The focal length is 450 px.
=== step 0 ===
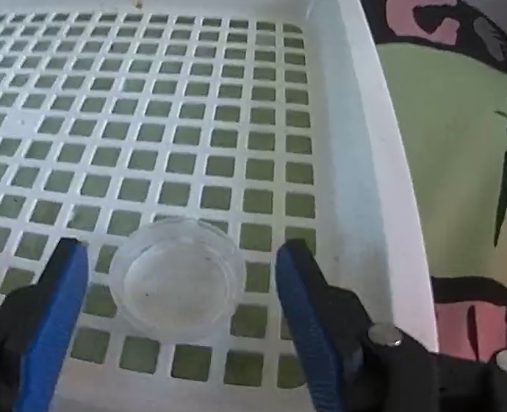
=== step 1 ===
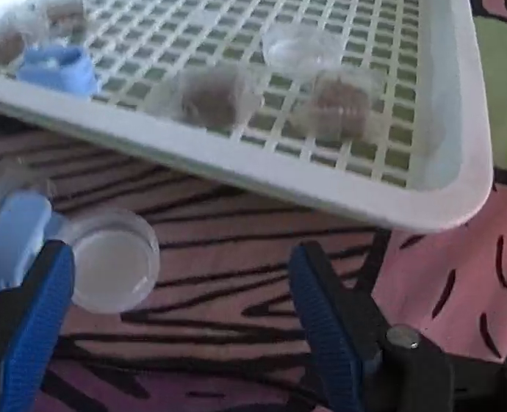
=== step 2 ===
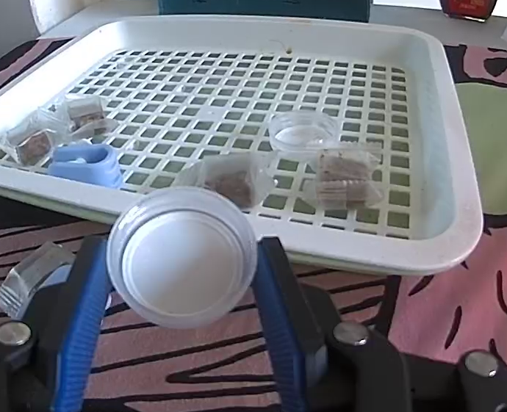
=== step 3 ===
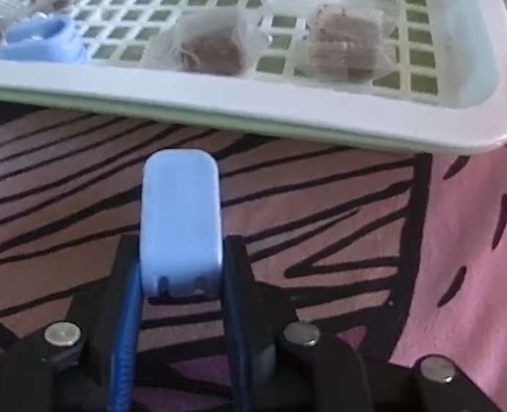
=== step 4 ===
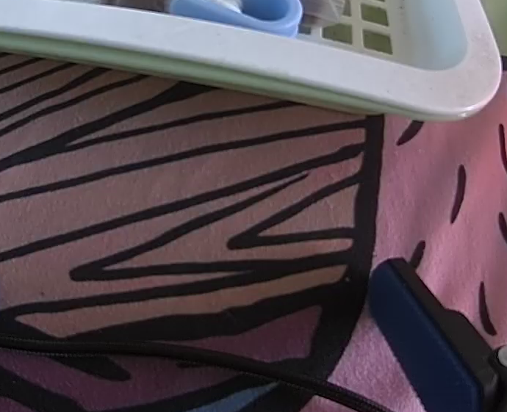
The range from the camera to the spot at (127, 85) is 14.4 cm.
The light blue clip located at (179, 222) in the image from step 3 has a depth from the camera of 11.1 cm.
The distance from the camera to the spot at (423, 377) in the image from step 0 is 7.2 cm.
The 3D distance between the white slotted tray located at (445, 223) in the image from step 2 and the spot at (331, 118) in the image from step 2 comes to 11.8 cm.
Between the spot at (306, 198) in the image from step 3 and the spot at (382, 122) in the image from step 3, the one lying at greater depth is the spot at (306, 198) in the image from step 3.
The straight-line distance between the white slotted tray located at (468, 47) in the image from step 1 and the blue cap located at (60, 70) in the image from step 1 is 20.5 cm.
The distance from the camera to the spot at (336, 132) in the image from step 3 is 12.7 cm.
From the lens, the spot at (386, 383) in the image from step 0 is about 7.2 cm away.
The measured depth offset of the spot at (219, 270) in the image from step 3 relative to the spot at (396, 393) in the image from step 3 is 3.3 cm.
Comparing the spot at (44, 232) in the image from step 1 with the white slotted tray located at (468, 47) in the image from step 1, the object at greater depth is the white slotted tray located at (468, 47) in the image from step 1.
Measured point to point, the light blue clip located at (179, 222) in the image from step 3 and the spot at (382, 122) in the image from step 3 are 6.3 cm apart.
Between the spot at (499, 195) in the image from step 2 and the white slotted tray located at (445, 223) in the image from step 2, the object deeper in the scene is the spot at (499, 195) in the image from step 2.
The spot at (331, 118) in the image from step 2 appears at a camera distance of 27.9 cm.
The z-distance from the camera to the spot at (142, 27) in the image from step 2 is 39.5 cm.
